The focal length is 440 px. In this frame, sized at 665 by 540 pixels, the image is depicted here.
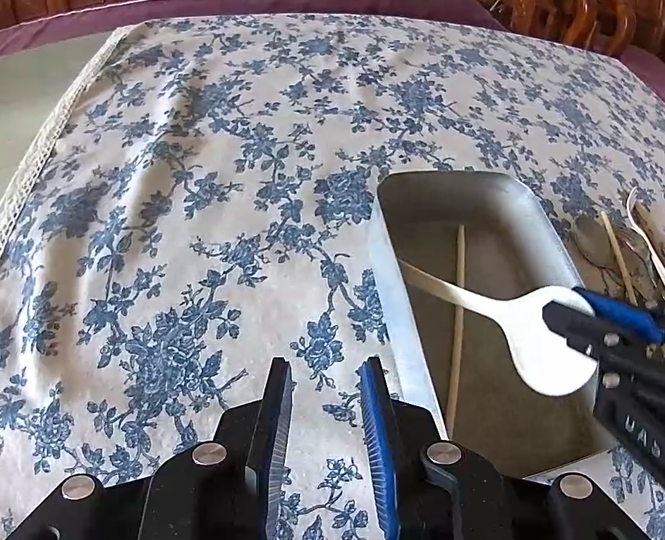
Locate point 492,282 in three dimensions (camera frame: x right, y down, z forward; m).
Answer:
(0.119, 0.009, 0.307)

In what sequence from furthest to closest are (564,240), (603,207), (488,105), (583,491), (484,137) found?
(488,105) → (484,137) → (603,207) → (564,240) → (583,491)

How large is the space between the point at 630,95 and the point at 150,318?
80.3cm

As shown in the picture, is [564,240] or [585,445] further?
[564,240]

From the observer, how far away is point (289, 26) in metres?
0.589

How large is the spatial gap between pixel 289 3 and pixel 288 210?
0.910 meters

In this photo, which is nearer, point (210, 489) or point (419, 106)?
point (210, 489)

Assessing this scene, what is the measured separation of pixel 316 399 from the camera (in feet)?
0.806

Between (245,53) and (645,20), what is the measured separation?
162.9cm

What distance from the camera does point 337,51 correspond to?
53.5 centimetres

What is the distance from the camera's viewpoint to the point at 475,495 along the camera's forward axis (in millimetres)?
68

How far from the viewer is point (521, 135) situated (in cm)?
44.1

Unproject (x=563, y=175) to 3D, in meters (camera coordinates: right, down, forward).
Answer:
(0.243, -0.098, 0.403)

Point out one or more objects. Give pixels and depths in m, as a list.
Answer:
- tray (547, 225): 0.277 m
- white spoon (533, 327): 0.206 m

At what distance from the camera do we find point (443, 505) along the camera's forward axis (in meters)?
0.072

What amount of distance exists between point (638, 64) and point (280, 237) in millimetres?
1345

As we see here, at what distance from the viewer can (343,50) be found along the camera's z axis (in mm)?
539

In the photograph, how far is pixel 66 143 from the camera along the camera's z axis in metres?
0.382
